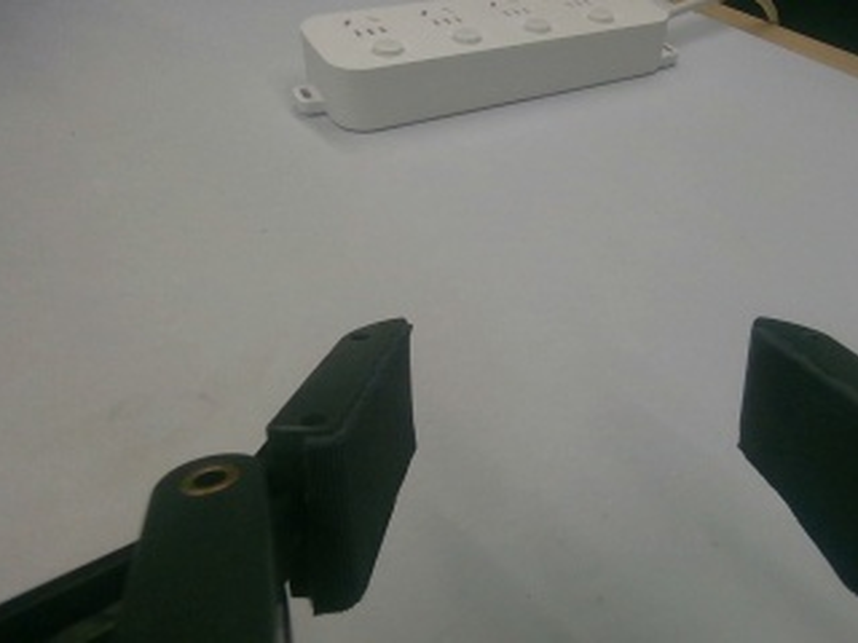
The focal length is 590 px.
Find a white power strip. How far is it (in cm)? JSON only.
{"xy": [416, 60], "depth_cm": 27.0}
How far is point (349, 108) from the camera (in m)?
0.27
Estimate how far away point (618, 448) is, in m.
0.17
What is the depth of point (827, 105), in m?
0.35
